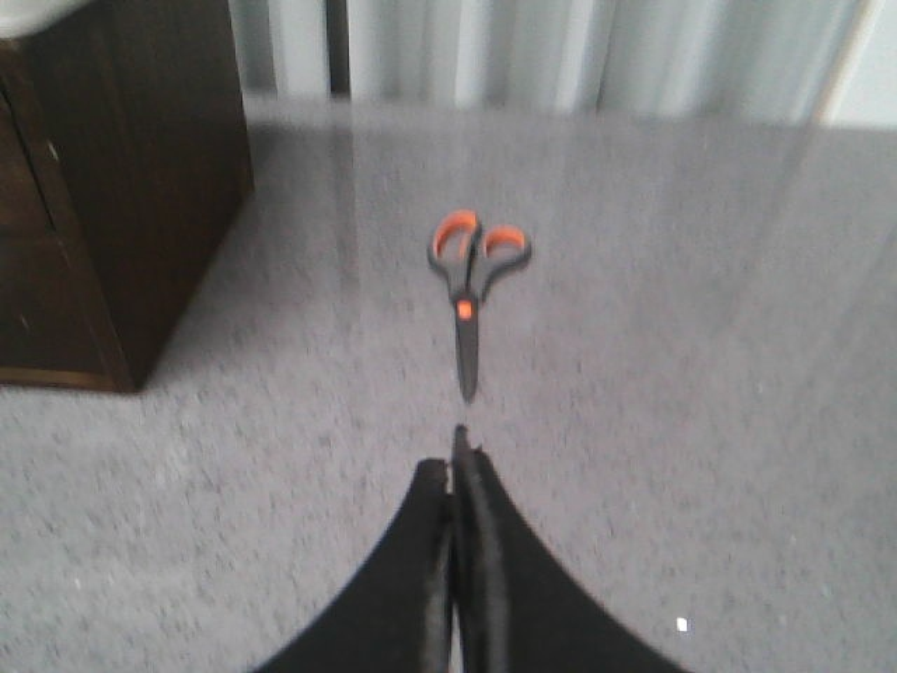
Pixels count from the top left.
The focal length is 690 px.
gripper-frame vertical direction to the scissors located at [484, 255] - Down.
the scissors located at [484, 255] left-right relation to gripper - Right.
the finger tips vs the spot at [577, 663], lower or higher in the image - Higher.
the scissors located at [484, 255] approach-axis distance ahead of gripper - 40.5 cm.
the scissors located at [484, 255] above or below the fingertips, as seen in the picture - Above.
